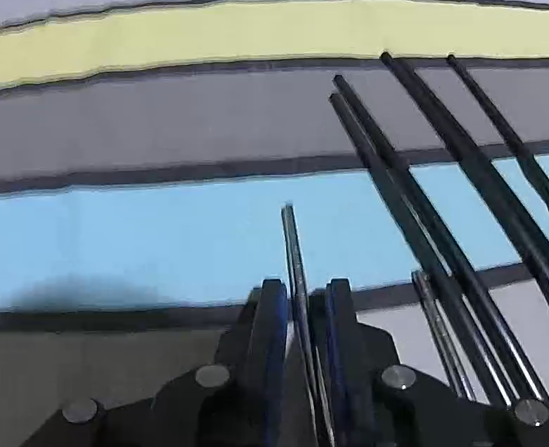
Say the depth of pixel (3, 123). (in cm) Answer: 15.7 centimeters
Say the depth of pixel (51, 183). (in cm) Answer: 14.5 centimeters
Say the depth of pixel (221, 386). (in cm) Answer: 7.9 centimeters
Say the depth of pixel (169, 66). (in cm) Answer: 17.2 centimeters
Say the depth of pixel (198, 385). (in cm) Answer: 7.9 centimeters
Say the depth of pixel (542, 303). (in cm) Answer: 12.8 centimeters
